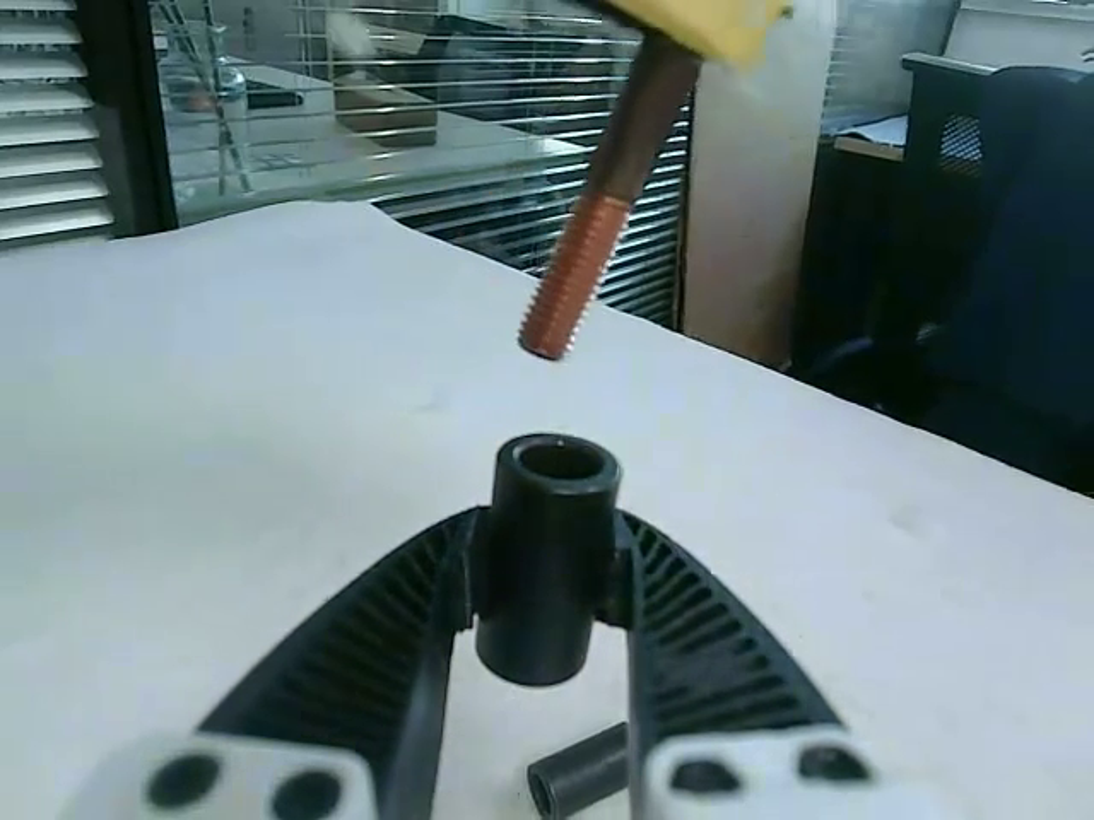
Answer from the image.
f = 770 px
Which is at a greater distance from the camera, the upright black sleeve at (x=549, y=549) or the loose black sleeve at (x=582, y=774)?
loose black sleeve
Determine the physical width of the upright black sleeve at (x=549, y=549). Give it in cm. No need to be exact. Digits only.
2
How far is the loose black sleeve at (x=582, y=774) from the upright black sleeve at (x=549, y=549), in cm? No need to be exact. Digits only.
14
Please, the length of the upright black sleeve at (x=549, y=549), in cm? No need to be exact. Digits only.
4
